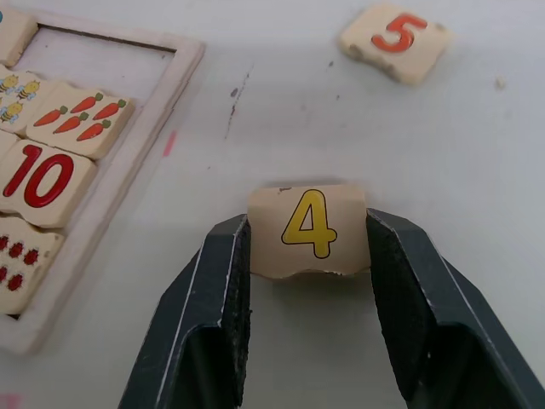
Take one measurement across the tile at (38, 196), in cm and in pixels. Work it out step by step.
Physical size ≈ 2.9 cm
Edges: (30, 223), (54, 148)
Size in the image = sqrt((54 - 30)^2 + (223 - 148)^2) = 79 px
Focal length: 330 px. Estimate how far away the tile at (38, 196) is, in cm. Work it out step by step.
Depth = focal length * physical size / size in the image = 330 * 2.9 / 79 = 12.1 cm
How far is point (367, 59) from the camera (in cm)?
12.4
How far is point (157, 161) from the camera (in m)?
0.121
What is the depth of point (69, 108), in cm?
12.8
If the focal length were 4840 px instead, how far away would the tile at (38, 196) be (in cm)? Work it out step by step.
Depth = focal length * physical size / size in the image = 4840 * 2.9 / 79 = 177.7 cm
